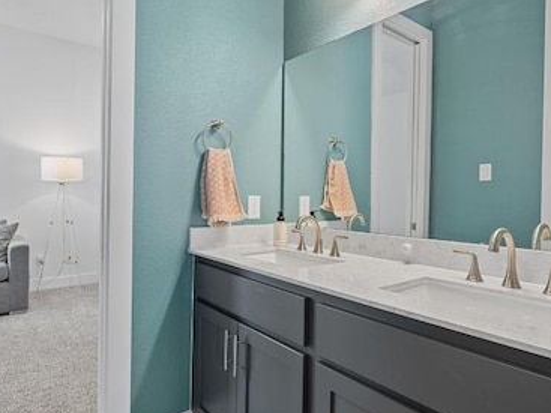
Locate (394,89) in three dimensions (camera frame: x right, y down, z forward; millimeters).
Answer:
(489, -484, 1722)

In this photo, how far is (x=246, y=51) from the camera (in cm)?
210

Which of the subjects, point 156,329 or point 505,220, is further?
point 156,329

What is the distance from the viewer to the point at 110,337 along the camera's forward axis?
1.73 m

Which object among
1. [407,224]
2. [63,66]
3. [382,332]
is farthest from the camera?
[63,66]

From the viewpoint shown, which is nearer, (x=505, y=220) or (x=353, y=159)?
(x=505, y=220)

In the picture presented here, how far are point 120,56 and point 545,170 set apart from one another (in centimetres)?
159

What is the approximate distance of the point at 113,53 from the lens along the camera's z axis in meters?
1.68

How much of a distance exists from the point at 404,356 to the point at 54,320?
3.47 meters

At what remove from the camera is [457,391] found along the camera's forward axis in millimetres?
907

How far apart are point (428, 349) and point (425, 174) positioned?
32.3 inches

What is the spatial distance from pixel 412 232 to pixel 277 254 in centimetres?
66

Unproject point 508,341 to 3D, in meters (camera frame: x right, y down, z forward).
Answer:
(0.45, 0.26, 0.81)

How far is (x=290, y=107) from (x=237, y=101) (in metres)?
0.30

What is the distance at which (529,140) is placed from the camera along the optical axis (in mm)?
1314

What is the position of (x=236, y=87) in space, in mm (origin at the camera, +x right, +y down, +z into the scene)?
(-193, -588, 2060)

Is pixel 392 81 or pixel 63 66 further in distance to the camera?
pixel 63 66

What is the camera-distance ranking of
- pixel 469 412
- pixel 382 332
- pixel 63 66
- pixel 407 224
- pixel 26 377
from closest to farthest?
pixel 469 412 < pixel 382 332 < pixel 407 224 < pixel 26 377 < pixel 63 66

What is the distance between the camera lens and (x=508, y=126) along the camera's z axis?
137 cm

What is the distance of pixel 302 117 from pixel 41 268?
12.9ft

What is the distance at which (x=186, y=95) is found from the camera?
190 cm

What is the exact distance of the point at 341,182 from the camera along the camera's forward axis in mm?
1970

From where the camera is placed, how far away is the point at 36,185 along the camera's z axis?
15.4ft
